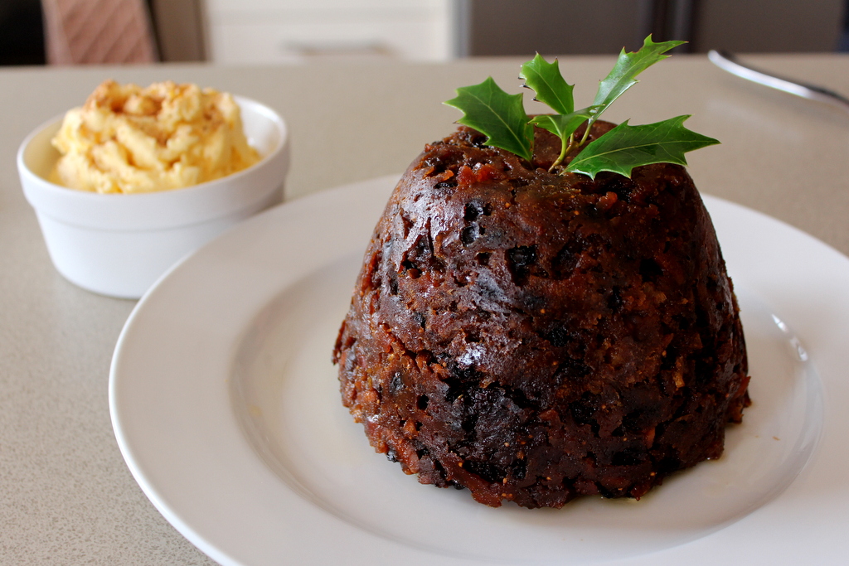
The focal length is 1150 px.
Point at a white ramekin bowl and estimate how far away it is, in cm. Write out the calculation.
Position in the image: (147, 219)
Opposite edges: (46, 237), (285, 173)
Apparent span = sqrt((285 - 46)**2 + (237 - 173)**2) = 247 px
Real span ~ 10.6 cm
Distance from the camera = focal length * real span / apparent span = 1150 * 10.6 / 247 = 49.4 cm
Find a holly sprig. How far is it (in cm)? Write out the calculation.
Position in the image: (567, 119)
Opposite edges: (448, 104), (717, 142)
Apparent span = sqrt((717 - 448)**2 + (142 - 104)**2) = 272 px
Real span ~ 9.2 cm
Distance from the camera = focal length * real span / apparent span = 1150 * 9.2 / 272 = 38.9 cm
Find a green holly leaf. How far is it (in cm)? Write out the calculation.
Position in the image: (637, 147)
Opposite edges: (566, 168), (717, 141)
Apparent span = sqrt((717 - 566)**2 + (168 - 141)**2) = 153 px
Real span ~ 5.1 cm
Distance from the camera = focal length * real span / apparent span = 1150 * 5.1 / 153 = 38.3 cm
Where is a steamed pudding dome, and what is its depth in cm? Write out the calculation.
Position in the image: (541, 326)
Opposite edges: (351, 298), (745, 360)
Apparent span = sqrt((745 - 351)**2 + (360 - 298)**2) = 399 px
Real span ~ 13.2 cm
Distance from the camera = focal length * real span / apparent span = 1150 * 13.2 / 399 = 38.0 cm
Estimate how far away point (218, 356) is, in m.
0.432
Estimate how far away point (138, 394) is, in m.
0.395
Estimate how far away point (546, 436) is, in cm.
37.9
